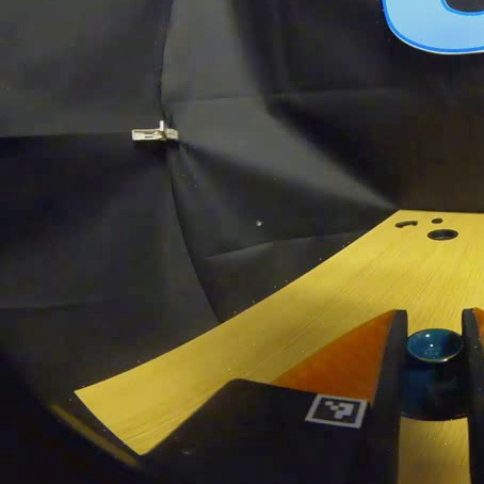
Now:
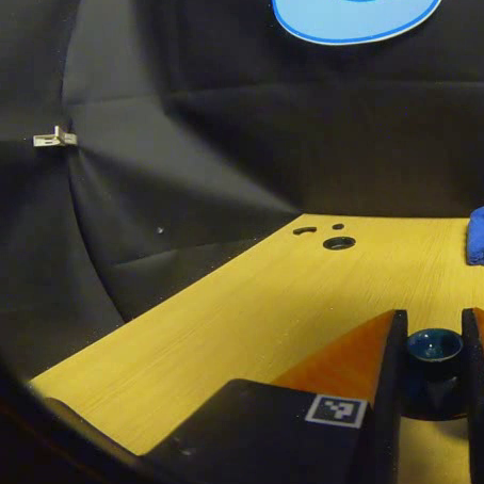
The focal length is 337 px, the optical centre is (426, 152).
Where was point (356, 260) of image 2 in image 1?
[462, 249]
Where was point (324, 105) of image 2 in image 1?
[434, 108]
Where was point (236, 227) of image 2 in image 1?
[336, 221]
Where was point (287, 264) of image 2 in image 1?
[396, 254]
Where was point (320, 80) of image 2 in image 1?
[431, 85]
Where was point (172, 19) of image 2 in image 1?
[274, 24]
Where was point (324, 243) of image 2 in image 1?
[428, 235]
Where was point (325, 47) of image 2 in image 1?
[436, 56]
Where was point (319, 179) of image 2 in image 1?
[418, 177]
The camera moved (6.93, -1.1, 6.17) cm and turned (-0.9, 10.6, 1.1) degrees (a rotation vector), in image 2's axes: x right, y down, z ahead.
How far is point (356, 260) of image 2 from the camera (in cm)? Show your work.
In image 1: (462, 249)
Lens distortion: too large to triangulate
Estimated depth ≈ 47.7 cm
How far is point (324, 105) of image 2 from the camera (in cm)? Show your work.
In image 1: (434, 108)
Lens distortion: too large to triangulate
Estimated depth ≈ 53.7 cm
